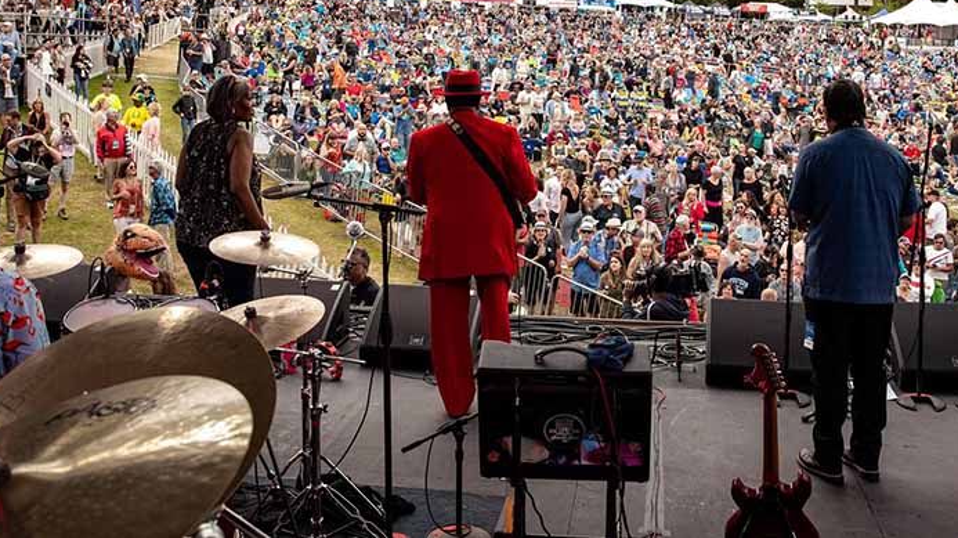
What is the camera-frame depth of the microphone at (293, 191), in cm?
425.4
